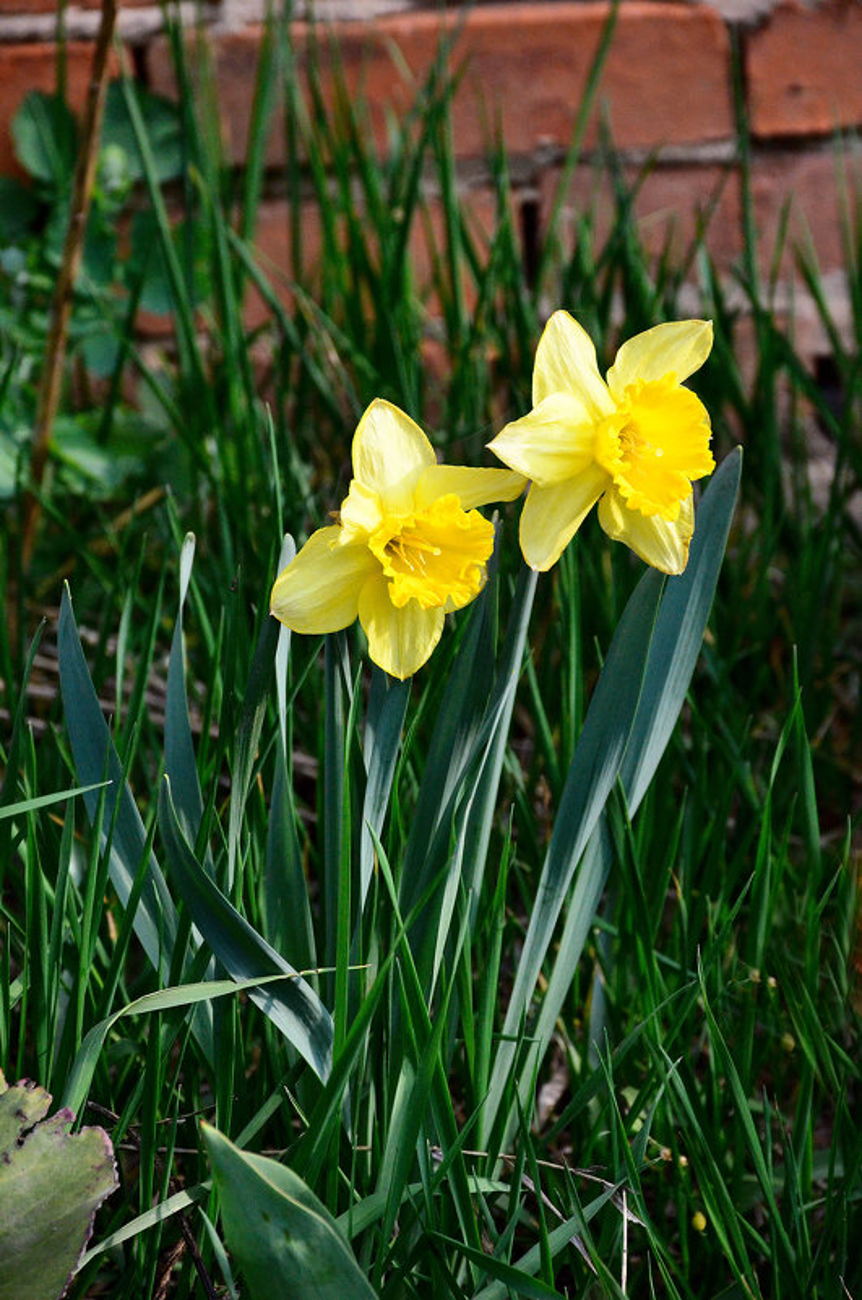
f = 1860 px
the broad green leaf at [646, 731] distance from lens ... 634 millimetres
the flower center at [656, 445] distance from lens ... 566 millimetres
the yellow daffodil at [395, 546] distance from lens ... 566 millimetres
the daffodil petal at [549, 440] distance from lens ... 556 millimetres
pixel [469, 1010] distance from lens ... 619 millimetres
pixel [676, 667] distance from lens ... 625 millimetres
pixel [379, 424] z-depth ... 561 millimetres
